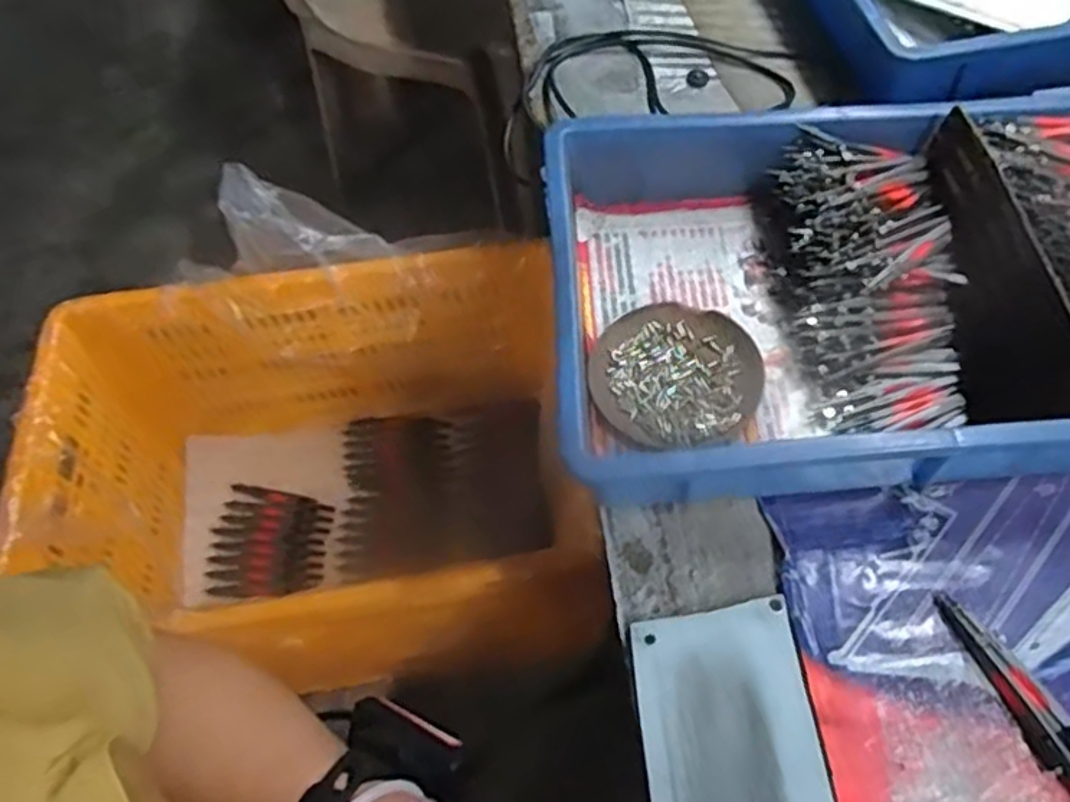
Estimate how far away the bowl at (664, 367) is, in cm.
55.4
